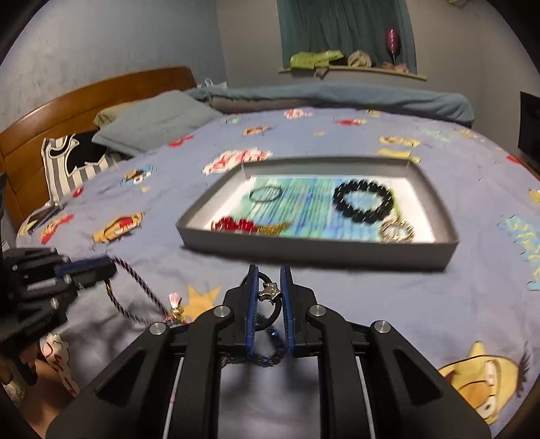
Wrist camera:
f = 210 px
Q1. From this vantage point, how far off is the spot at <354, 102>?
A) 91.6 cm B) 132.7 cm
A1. A

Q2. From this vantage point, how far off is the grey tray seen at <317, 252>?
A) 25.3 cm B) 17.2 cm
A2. B

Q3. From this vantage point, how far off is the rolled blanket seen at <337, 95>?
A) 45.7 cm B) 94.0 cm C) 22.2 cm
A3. B

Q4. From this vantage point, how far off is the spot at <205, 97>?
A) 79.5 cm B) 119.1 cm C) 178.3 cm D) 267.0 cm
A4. B

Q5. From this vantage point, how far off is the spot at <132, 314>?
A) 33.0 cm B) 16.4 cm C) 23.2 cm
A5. B

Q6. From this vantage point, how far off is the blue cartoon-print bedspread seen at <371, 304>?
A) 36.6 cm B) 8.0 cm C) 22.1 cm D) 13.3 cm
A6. D

